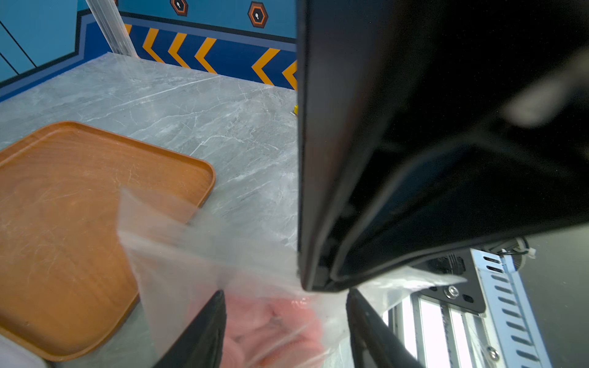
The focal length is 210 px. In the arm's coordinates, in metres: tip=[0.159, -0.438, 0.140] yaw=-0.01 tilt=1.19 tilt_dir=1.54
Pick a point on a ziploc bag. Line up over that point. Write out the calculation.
Ziploc bag: pixel (264, 332)
Going straight down, the gripper lands at: (281, 335)
Gap right in the image ≈ -0.014 m
Gap up in the image ≈ 0.002 m
Image right, in the arm's axes = (cos(yaw), sin(yaw)) = (cos(-0.01), sin(-0.01)) = (1.000, -0.010)
Image up, in the arm's axes = (-sin(yaw), cos(yaw)) = (0.010, 1.000)
Move = gap right × image right + gap up × image up = -0.014 × (1.000, -0.010) + 0.002 × (0.010, 1.000) = (-0.014, 0.002) m
New position = tip + move = (0.159, -0.438) + (-0.014, 0.002) = (0.145, -0.436) m
Distance to move = √((-0.014)² + 0.002²) = 0.014 m
Already lined up (within 0.02 m)? 0.014 < 0.02, so yes
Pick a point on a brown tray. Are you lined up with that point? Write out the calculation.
Brown tray: pixel (68, 286)
Going straight down, the gripper lands at: (281, 335)
Gap right in the image ≈ -0.210 m
Gap up in the image ≈ 0.036 m
Image right, in the arm's axes = (cos(yaw), sin(yaw)) = (cos(-0.01), sin(-0.01)) = (1.000, -0.010)
Image up, in the arm's axes = (-sin(yaw), cos(yaw)) = (0.010, 1.000)
Move = gap right × image right + gap up × image up = -0.210 × (1.000, -0.010) + 0.036 × (0.010, 1.000) = (-0.210, 0.038) m
New position = tip + move = (0.159, -0.438) + (-0.210, 0.038) = (-0.051, -0.400) m
Distance to move = √((-0.210)² + 0.038²) = 0.213 m
Lined up (within 0.02 m)? 0.213 ≥ 0.02, so no
